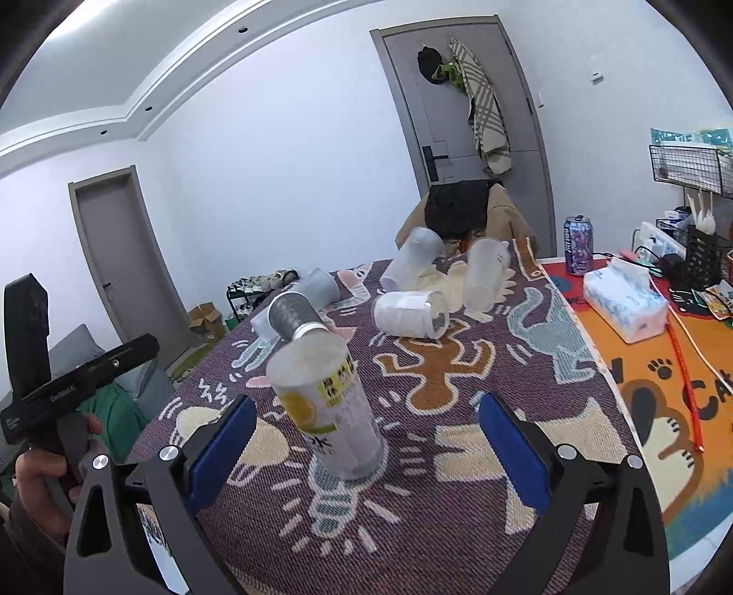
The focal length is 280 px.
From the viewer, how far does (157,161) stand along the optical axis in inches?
73.02

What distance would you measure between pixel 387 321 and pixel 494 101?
1634 millimetres

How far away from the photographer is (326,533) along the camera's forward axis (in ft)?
0.595

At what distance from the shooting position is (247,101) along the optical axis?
1.529 meters

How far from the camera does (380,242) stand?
189.2 centimetres

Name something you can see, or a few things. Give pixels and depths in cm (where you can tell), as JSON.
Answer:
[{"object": "purple can", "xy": [578, 245], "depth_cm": 41.2}, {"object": "tissue box", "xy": [625, 304]}, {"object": "yellow vitamin label", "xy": [334, 412], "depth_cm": 18.5}, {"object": "grey metallic cup", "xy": [293, 313], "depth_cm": 44.4}, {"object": "white-wrapped clear cup", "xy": [409, 313]}]

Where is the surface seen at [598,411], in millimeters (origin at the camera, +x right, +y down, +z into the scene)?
(226, 95, 190)

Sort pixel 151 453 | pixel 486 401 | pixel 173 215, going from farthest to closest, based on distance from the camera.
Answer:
pixel 173 215, pixel 151 453, pixel 486 401

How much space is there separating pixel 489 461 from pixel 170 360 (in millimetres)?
3003

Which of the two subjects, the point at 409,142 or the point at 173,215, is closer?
the point at 409,142

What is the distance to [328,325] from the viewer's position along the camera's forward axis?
53.0 cm

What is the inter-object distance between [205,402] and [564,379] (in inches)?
20.16

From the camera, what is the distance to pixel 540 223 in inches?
60.78

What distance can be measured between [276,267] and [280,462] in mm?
2064

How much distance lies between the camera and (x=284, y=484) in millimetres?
237

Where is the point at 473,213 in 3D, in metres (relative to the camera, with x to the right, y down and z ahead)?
(0.393, -0.370, 0.938)

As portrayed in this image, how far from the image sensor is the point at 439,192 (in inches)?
41.29

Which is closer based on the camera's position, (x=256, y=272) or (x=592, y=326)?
(x=592, y=326)
